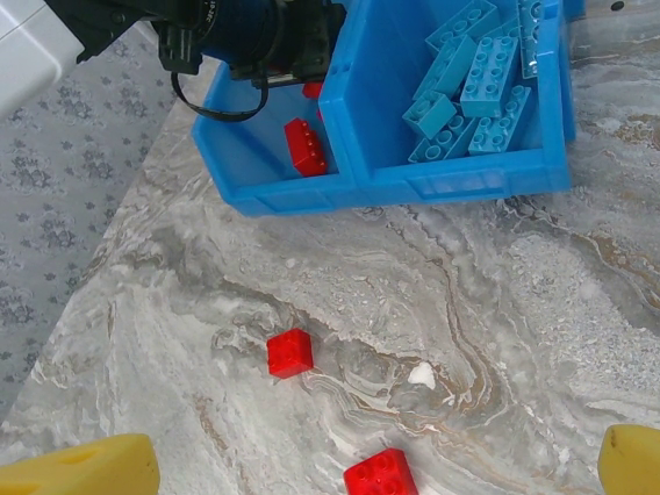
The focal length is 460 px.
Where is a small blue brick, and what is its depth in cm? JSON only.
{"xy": [492, 76], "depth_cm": 34.8}
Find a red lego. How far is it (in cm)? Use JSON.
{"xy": [380, 485], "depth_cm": 29.3}
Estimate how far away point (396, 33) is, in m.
0.386
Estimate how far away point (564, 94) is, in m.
0.301
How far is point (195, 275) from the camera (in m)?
0.497
